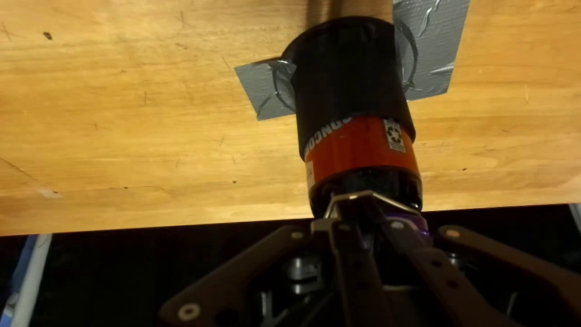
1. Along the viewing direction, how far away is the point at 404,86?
Maybe 28.4 cm.
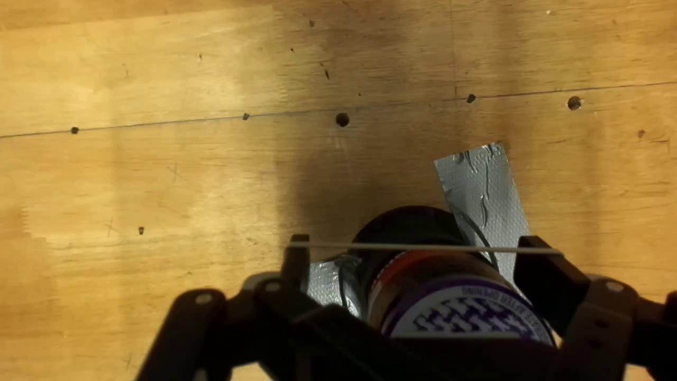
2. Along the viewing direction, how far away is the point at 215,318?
Maybe 9.8 cm.
